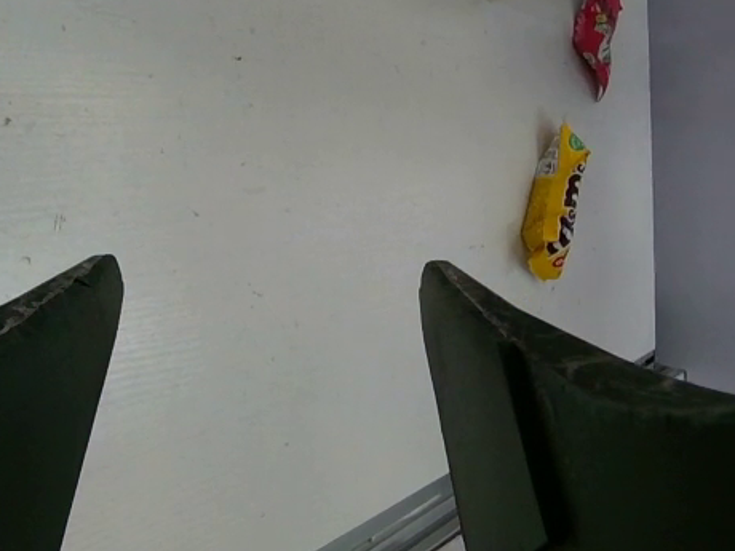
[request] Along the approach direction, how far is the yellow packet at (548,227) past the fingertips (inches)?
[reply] 8.2 inches
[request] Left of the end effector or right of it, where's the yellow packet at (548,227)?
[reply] right
